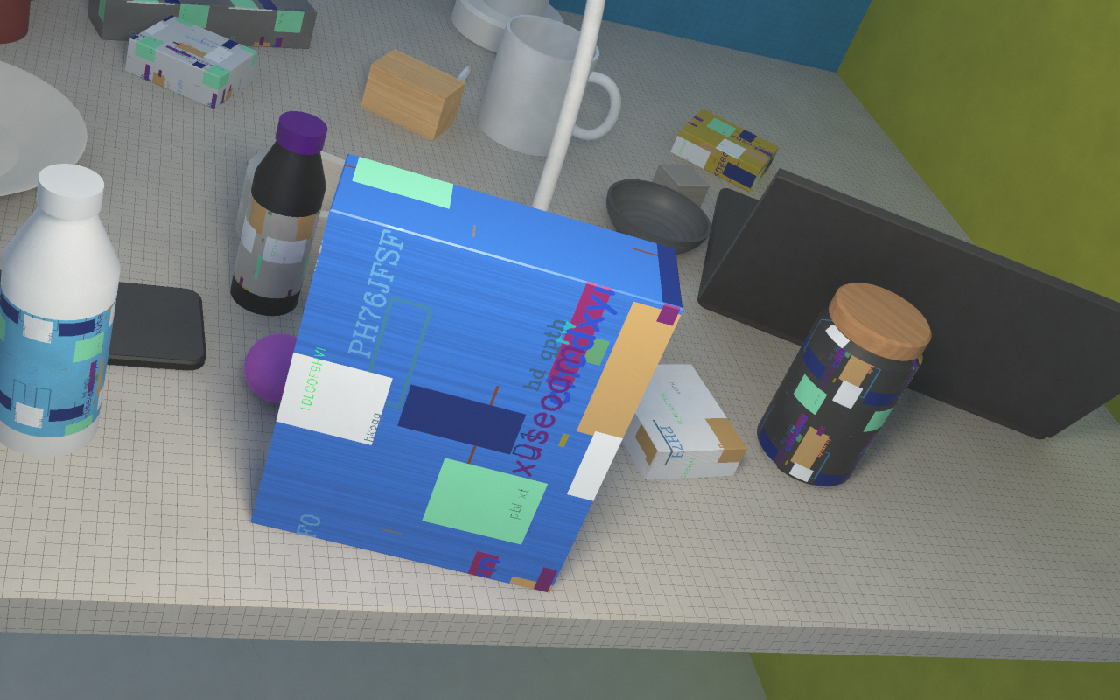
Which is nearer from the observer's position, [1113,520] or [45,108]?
[45,108]

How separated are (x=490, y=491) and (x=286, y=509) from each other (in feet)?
0.370

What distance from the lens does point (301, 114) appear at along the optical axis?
785mm

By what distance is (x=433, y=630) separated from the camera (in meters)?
0.694

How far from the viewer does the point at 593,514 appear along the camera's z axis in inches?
30.93

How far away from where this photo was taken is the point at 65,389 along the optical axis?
655mm

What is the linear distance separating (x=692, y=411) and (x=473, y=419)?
0.254 metres

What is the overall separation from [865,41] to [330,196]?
84.6 cm

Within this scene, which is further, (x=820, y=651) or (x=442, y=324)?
(x=820, y=651)

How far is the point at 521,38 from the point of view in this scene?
1.154m

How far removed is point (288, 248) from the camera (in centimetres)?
80.7

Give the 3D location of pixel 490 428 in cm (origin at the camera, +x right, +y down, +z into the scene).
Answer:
(-3.6, 4.1, 64.8)

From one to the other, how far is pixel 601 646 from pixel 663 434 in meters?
0.156

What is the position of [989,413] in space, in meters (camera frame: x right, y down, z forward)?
(0.351, 0.052, 1.025)

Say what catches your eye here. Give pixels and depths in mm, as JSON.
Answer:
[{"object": "mug", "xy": [536, 86], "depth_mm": 1100}]

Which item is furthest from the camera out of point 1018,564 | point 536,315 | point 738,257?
point 738,257

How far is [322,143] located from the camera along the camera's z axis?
2.559 feet

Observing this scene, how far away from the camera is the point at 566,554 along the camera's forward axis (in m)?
0.701
